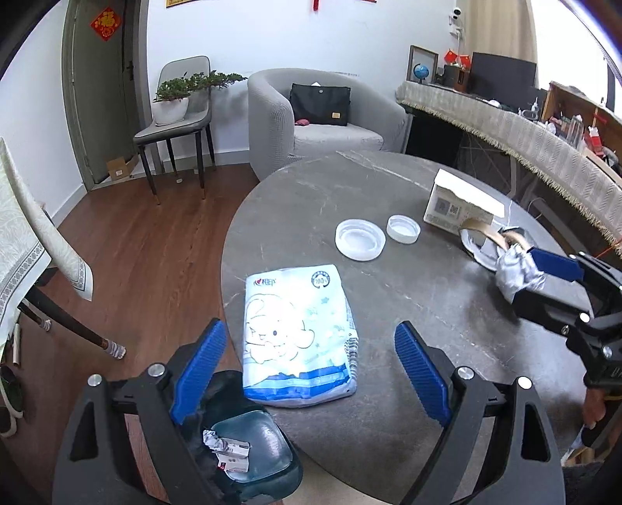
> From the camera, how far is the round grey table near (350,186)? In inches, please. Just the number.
10.6
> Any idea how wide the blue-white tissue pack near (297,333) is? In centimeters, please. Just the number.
5.7
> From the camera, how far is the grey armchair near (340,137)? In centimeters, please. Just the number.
95.9
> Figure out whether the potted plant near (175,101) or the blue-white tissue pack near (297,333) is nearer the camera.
blue-white tissue pack
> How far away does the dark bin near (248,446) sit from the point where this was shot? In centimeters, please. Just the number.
42.7
